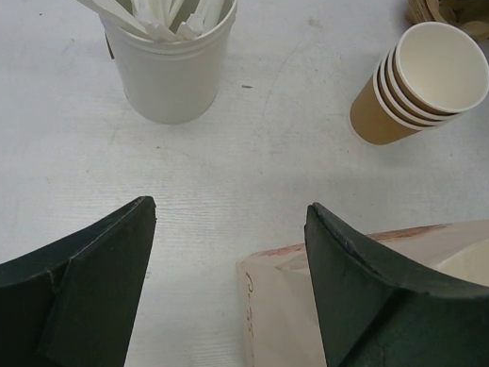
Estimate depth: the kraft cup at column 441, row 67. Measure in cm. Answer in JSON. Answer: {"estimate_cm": 34}
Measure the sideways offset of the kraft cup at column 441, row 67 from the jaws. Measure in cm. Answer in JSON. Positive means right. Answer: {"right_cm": 19}
